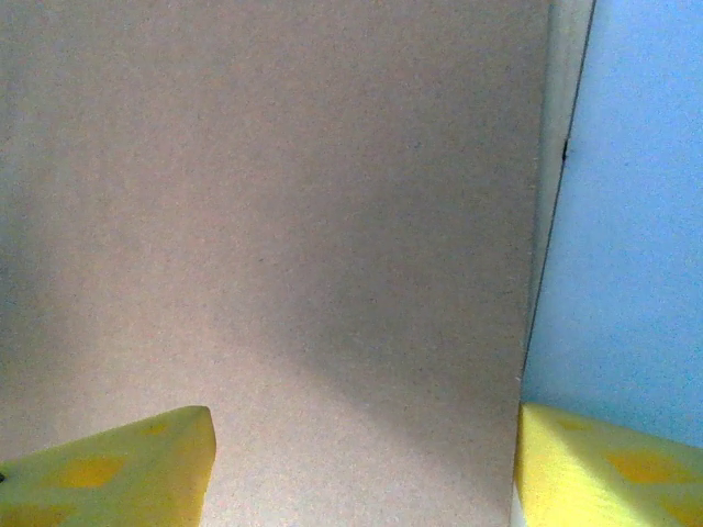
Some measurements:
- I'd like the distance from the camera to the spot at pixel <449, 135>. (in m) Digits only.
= 0.111
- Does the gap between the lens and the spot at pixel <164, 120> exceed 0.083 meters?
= Yep
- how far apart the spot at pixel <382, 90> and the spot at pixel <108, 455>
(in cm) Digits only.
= 10.5
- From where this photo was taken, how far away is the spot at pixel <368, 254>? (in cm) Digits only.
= 12.1
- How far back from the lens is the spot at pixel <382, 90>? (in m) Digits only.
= 0.119
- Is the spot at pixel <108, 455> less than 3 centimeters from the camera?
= Nope
